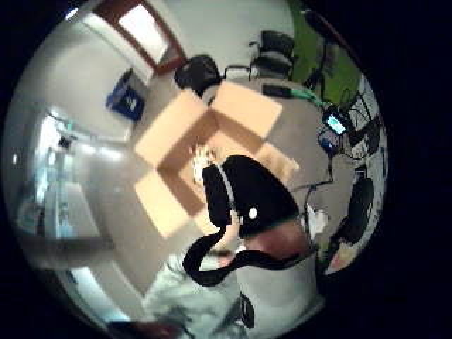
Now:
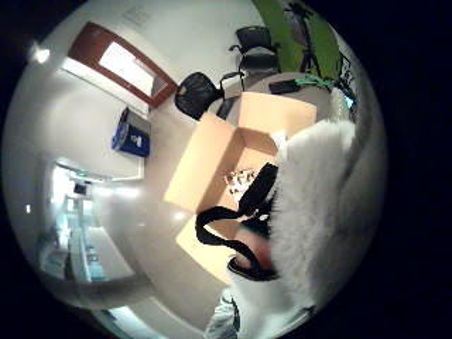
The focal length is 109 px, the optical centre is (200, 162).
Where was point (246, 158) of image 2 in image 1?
[215, 139]
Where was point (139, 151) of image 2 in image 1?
[131, 114]
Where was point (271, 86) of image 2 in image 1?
[266, 87]
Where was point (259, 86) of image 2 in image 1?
[254, 84]
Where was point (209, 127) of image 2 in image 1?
[186, 102]
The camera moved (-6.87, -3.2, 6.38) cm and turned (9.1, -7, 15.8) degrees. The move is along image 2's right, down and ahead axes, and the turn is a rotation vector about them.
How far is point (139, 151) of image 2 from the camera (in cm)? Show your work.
Match in image 1: (131, 114)
Lens distortion: too large to triangulate
Depth by eye ≈ 201.8 cm
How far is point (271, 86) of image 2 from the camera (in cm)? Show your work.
Match in image 1: (266, 87)
Lens distortion: too large to triangulate
Depth by eye ≈ 40.3 cm
